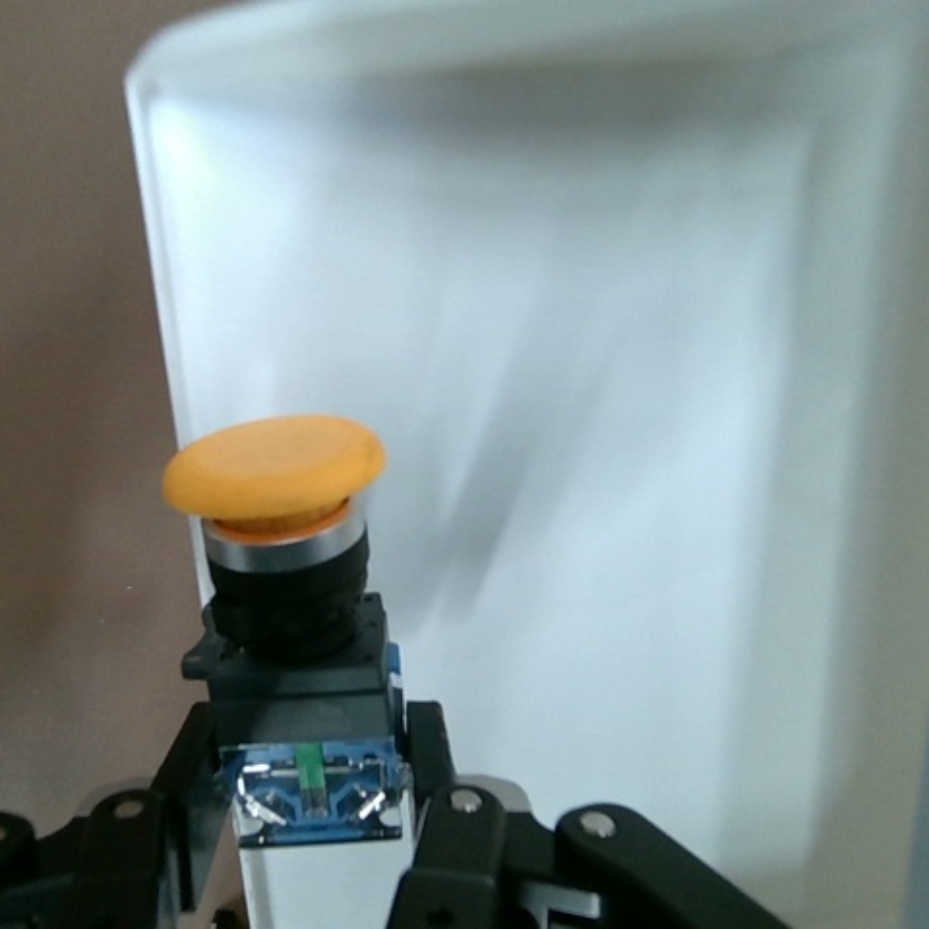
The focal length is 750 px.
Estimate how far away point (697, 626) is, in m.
0.27
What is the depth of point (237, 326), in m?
0.24
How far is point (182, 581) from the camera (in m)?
0.42
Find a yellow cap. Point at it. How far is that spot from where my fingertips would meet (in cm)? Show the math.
Where the fingertips would meet: pixel (315, 740), depth ≈ 16.4 cm
Yellow cap: pixel (275, 475), depth ≈ 12.8 cm
Forward = object depth − fingertip depth = 12.8 − 16.4 = -3.6 cm
Right of the fingertips ≈ -0.4 cm
Down from the fingertips ≈ -5.8 cm
Distance = √(forward² + right² + down²) = √((-3.6)² + (-0.4)² + (-5.8)²) = 6.8 cm
